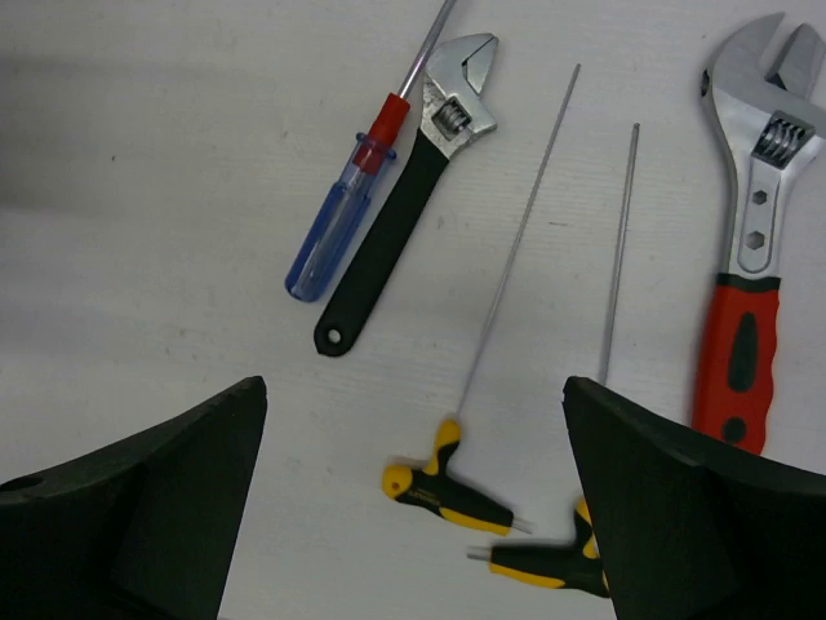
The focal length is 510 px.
[request] If the wrist rolled 180 degrees so the camera is upside down, would the red-handled wrench near (749,297) show up to the left or right of the black wrench near (395,220)?
[reply] left
[request] For the blue screwdriver near (338,226) to have a larger x coordinate than the red-handled wrench near (749,297), which way must the x-axis increase across the image: left or right?
[reply] left
